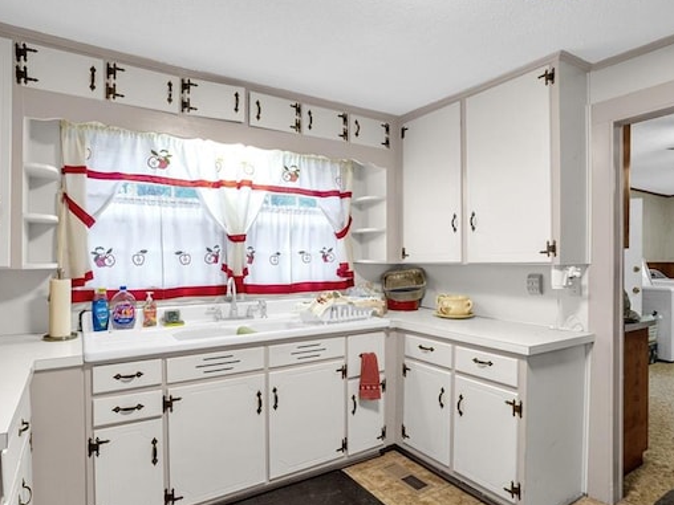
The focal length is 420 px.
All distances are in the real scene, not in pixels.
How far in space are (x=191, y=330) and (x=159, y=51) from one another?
1523mm

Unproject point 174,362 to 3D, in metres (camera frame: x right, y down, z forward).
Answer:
(-0.78, 0.53, 2.01)

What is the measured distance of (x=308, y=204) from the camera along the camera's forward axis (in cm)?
311

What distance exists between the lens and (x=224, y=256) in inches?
108

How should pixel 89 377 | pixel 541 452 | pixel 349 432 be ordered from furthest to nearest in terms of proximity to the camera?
1. pixel 349 432
2. pixel 541 452
3. pixel 89 377

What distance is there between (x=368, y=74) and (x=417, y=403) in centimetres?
204

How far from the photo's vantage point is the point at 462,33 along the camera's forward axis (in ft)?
6.76

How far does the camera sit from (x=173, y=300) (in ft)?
8.41

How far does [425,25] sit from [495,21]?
12.3 inches

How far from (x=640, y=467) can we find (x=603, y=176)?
1.85m

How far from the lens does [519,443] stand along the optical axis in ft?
6.83

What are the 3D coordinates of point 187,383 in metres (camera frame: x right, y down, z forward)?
(-0.73, 0.64, 2.04)

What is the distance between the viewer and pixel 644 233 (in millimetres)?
6939

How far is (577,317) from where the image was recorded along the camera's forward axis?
243cm

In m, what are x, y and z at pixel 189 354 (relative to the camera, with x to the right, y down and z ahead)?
(-0.73, 0.50, 2.05)

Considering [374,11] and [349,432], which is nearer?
[374,11]

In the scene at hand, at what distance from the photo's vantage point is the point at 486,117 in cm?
264

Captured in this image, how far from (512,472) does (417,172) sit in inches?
78.9

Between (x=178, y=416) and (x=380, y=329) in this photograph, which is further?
(x=380, y=329)

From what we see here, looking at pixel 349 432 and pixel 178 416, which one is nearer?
pixel 178 416

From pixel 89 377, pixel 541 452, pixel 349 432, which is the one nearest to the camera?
pixel 89 377

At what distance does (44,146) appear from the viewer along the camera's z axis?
2219 millimetres

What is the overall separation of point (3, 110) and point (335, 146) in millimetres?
1852
